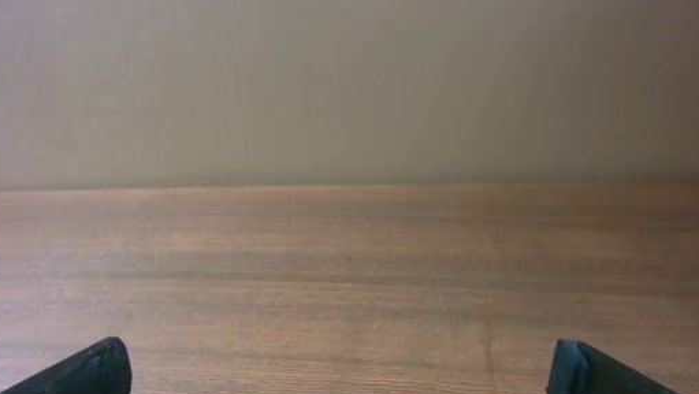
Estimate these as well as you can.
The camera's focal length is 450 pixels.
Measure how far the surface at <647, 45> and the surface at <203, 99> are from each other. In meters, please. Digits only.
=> 0.566
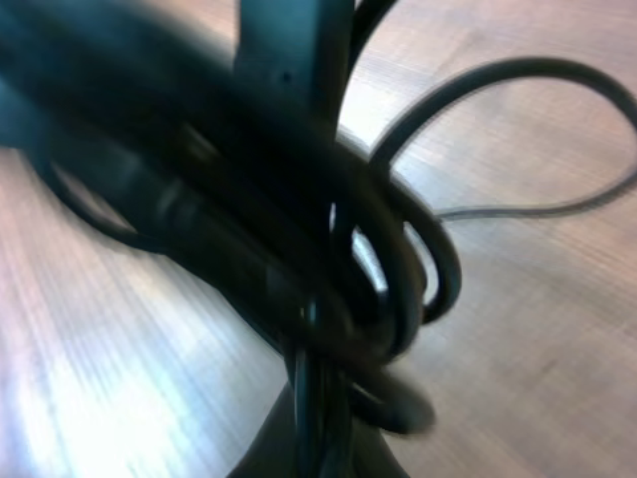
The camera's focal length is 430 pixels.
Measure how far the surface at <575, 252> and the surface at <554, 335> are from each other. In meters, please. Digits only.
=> 0.038
